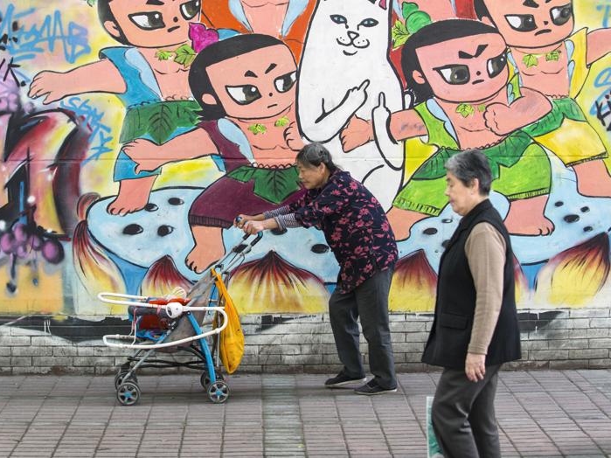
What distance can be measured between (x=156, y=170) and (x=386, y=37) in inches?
82.5

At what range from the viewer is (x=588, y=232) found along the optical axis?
7.97 meters

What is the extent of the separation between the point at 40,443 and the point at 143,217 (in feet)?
6.96

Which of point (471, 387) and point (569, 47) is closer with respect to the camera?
point (471, 387)

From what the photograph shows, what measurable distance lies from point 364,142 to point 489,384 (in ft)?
10.3

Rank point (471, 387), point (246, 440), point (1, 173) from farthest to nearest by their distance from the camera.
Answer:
point (1, 173) > point (246, 440) > point (471, 387)

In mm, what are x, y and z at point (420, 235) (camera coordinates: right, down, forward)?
(929, 53, 7856)

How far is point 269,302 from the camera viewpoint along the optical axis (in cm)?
783

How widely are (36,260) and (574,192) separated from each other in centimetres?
435

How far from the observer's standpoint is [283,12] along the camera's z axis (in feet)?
25.0

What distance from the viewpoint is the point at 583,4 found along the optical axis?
25.6ft

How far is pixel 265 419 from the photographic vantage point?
6696 millimetres

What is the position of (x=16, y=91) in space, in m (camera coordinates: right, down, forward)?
(-2.24, -1.07, 7.57)

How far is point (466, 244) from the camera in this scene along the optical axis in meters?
4.91

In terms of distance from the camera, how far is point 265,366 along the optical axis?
7868 mm

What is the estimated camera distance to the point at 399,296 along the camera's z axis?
26.0ft

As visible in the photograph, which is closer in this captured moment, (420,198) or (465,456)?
(465,456)

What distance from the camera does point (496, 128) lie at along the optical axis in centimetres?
783

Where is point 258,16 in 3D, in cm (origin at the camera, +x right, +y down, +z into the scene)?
(-37, -166, 760)

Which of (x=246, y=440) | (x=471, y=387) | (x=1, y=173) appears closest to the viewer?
(x=471, y=387)

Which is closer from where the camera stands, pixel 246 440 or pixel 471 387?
pixel 471 387

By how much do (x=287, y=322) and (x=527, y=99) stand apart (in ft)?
8.65

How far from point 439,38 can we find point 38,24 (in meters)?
3.13
